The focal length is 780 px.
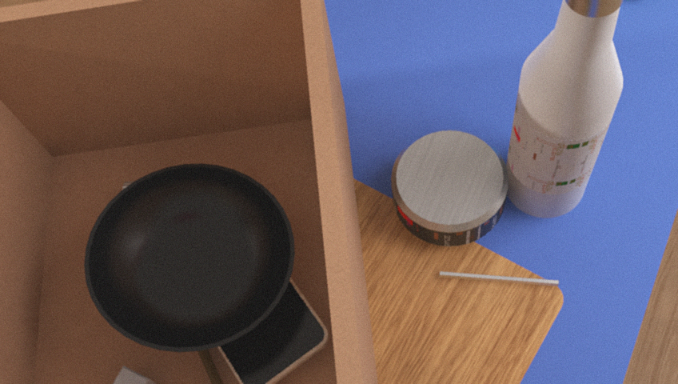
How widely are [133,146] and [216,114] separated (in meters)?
0.083

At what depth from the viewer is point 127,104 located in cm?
59.4

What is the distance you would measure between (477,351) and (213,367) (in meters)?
0.186

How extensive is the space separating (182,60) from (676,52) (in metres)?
0.393

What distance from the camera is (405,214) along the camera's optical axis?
560mm

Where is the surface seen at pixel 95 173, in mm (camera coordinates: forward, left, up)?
(639, 200, 15)

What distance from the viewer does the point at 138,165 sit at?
637mm

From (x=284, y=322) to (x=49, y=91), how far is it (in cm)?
24.1

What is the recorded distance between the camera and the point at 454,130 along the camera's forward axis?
58.3 cm

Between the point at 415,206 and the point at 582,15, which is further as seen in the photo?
the point at 415,206

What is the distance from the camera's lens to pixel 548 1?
2.193 feet

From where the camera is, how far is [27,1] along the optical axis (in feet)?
5.360

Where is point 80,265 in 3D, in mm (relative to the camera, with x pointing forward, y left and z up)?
(603, 200, -57)

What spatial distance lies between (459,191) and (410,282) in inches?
2.96

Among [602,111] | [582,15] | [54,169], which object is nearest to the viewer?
[582,15]

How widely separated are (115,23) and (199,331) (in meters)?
0.213

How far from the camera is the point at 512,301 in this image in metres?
0.554

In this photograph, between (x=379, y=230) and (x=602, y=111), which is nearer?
(x=602, y=111)

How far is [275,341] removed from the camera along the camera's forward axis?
1.772 ft

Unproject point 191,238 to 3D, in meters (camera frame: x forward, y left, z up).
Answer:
(0.573, 0.109, -0.034)

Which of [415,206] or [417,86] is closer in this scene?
[415,206]

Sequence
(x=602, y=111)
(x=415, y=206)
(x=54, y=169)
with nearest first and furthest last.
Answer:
(x=602, y=111) → (x=415, y=206) → (x=54, y=169)

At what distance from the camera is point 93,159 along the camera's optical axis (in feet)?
2.115
